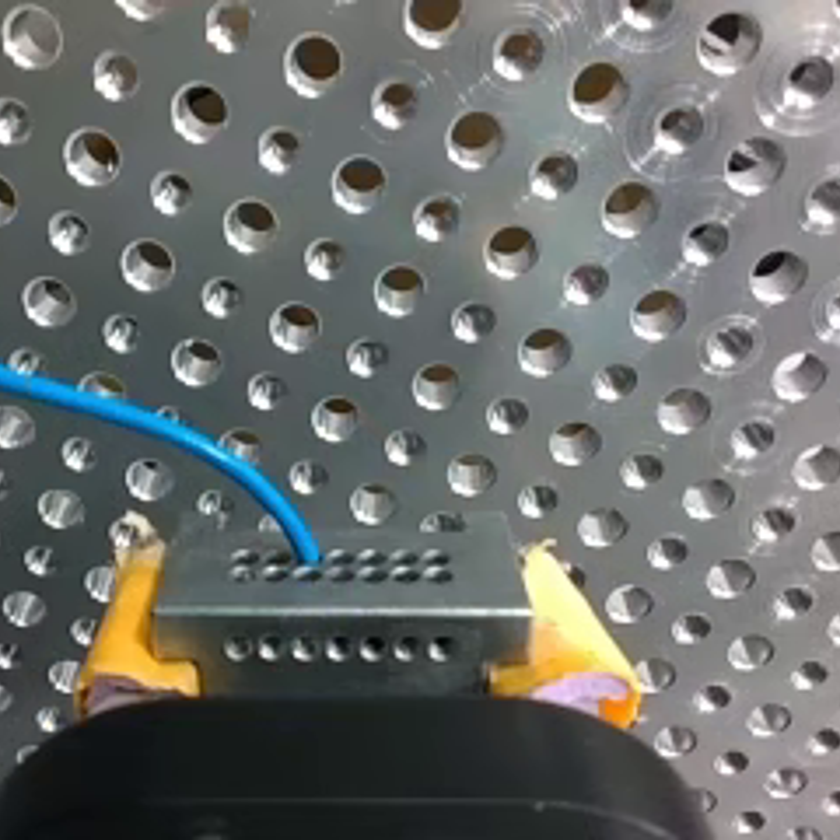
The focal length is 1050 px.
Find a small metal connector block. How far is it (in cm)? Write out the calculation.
Position in the image: (383, 621)
Edge pixels: (154, 622), (528, 603)
Apparent span = √((528 − 154)² + (622 − 603)²) = 374 px
Actual span ≈ 4.0 cm
Depth = focal length × actual span ÷ apparent span = 1050 × 4.0 ÷ 374 = 11.2 cm
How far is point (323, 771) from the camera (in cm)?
7.8
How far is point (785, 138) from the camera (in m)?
0.168
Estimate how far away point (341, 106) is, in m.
0.170
